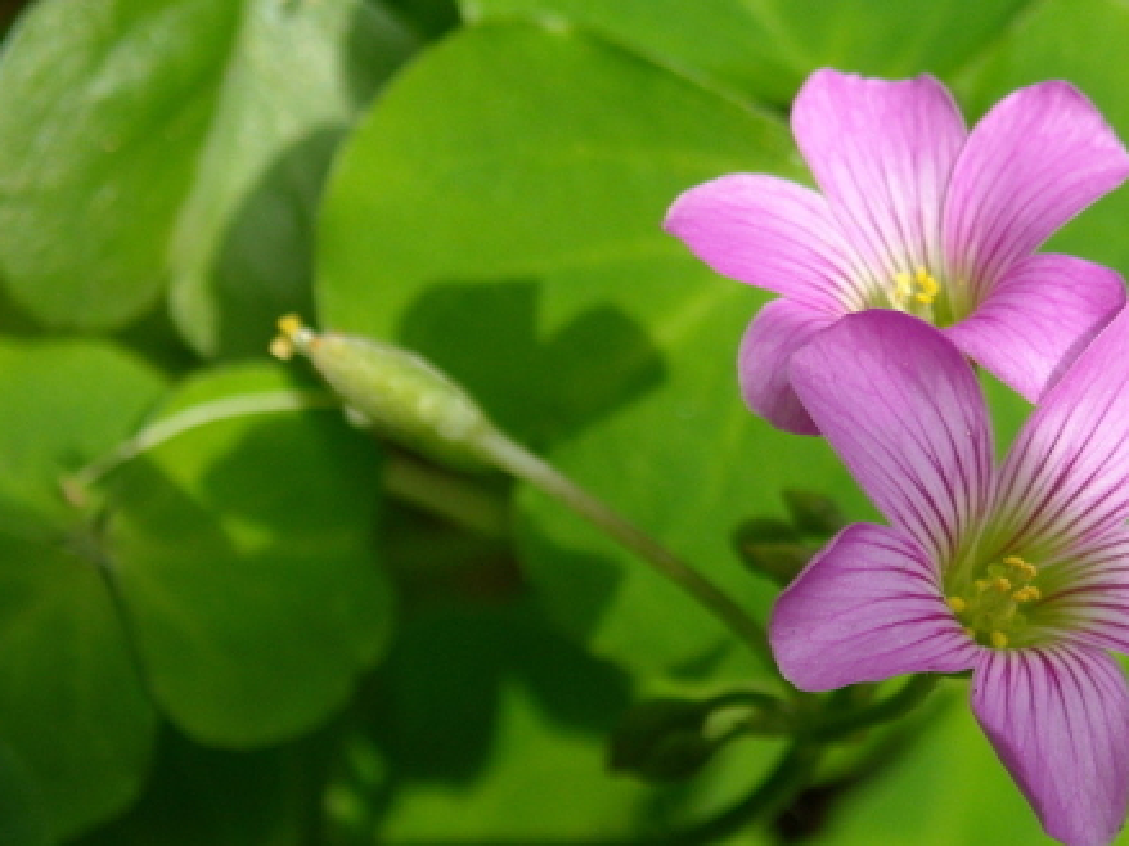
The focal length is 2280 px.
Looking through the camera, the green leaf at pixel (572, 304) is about 8.1 centimeters away.
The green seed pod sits 7.0 centimeters from the camera.
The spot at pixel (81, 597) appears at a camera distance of 8.0 centimeters.
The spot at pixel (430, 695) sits 9.4 centimeters from the camera.
